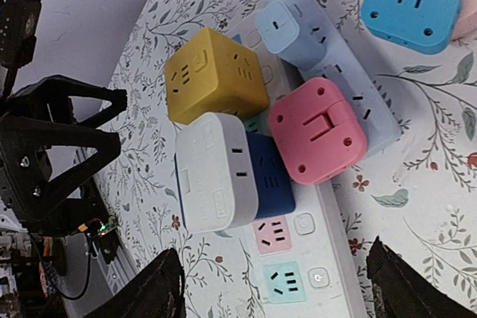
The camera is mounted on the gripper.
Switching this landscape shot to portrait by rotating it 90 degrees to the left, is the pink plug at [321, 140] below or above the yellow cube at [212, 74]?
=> Above
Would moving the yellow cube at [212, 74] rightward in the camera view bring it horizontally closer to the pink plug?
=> Yes
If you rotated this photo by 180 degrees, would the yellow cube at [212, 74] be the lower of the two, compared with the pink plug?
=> Yes
